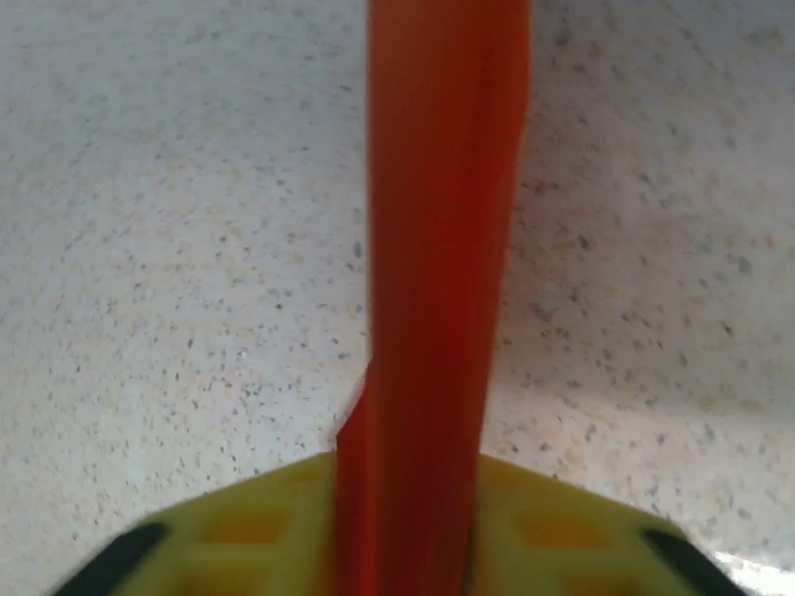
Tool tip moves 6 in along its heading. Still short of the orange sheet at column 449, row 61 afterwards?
No
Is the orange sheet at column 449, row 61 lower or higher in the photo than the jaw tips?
The orange sheet at column 449, row 61 is higher in the photo.
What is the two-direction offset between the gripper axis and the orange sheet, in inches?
Move 0.4 in right and 2.8 in up to align with the orange sheet.
